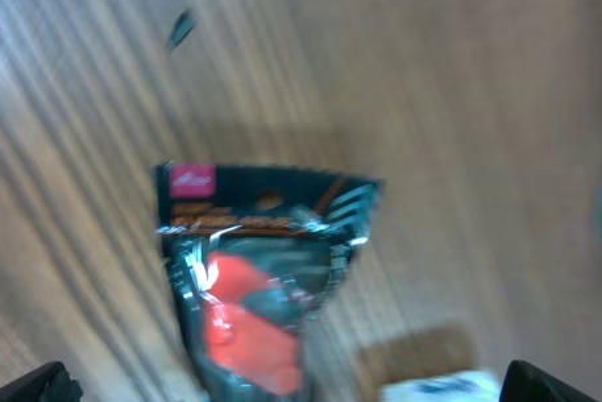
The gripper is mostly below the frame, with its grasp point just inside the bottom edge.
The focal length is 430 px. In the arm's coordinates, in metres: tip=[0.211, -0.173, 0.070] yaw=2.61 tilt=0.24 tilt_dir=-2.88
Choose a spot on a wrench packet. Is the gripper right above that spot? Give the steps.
Wrench packet: at (265, 227)
Going straight down, the gripper lands at: (254, 276)
Gap right in the image ≈ 0.005 m
Gap up in the image ≈ 0.018 m
Image right, in the arm's axes = (cos(yaw), sin(yaw)) = (cos(2.61), sin(2.61)) = (-0.862, 0.507)
Image up, in the arm's axes = (-sin(yaw), cos(yaw)) = (-0.507, -0.862)
Move = gap right × image right + gap up × image up = 0.005 × (-0.862, 0.507) + 0.018 × (-0.507, -0.862) = (-0.013, -0.013) m
Goal = tip + move = (0.211, -0.173) + (-0.013, -0.013) = (0.198, -0.186) m
Length of the move = √((-0.013)² + (-0.013)²) = 0.018 m
Lined up (within 0.02 m)? 0.018 < 0.02, so yes
